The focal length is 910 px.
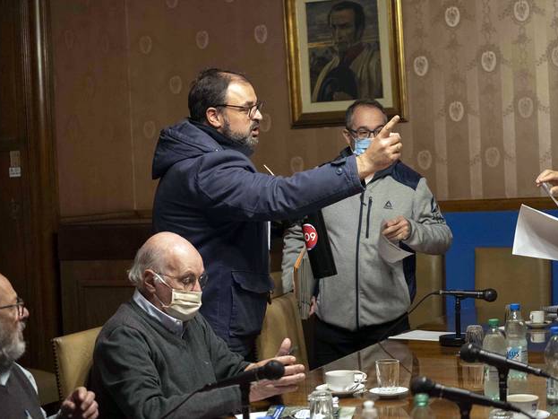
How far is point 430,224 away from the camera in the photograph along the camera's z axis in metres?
3.74

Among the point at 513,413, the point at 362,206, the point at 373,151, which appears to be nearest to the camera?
the point at 513,413

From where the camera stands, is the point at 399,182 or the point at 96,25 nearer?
the point at 399,182

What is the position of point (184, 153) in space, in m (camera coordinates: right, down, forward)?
(-0.29, -0.17, 2.84)

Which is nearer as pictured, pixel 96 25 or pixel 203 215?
pixel 203 215

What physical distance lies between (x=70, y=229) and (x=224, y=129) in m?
2.73

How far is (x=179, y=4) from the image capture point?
19.7 feet

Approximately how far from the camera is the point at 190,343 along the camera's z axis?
2592 mm

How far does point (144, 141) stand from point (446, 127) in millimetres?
2072

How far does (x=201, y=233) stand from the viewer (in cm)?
283

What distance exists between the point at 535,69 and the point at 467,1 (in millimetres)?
556

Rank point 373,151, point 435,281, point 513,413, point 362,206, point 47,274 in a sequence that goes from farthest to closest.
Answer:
point 47,274, point 435,281, point 362,206, point 373,151, point 513,413

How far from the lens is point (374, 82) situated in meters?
5.45

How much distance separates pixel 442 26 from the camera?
529cm

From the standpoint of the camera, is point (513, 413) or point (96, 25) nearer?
point (513, 413)

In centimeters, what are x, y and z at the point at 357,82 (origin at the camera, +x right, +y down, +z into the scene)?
(47, -76, 550)

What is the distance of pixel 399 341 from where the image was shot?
322 cm

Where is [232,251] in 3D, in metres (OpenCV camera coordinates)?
(-0.14, 0.13, 2.83)

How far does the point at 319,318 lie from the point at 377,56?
222 centimetres

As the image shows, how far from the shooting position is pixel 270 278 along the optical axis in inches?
115

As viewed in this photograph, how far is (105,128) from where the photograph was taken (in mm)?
6085

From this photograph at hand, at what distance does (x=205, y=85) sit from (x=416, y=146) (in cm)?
267

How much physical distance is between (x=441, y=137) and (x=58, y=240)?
2353 millimetres
